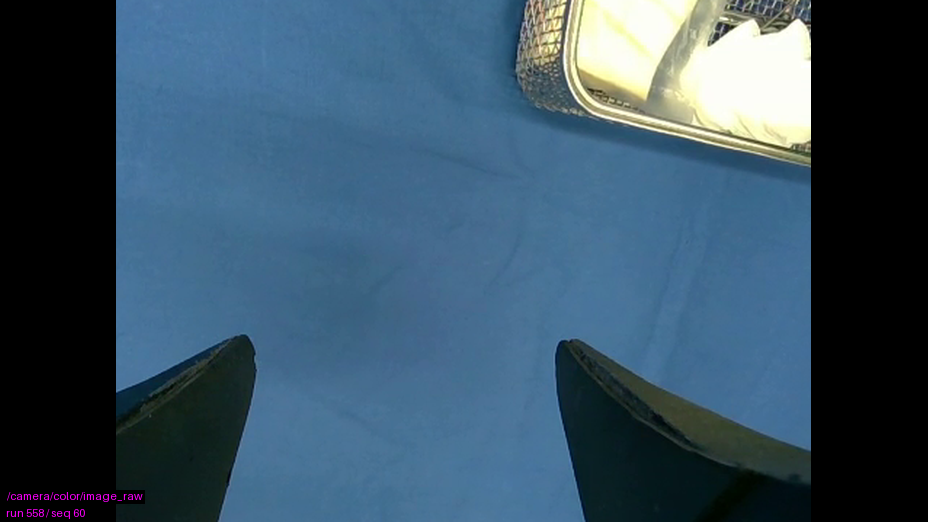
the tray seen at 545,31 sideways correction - 6 centimeters to the right
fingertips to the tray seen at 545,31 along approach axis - 17 centimeters
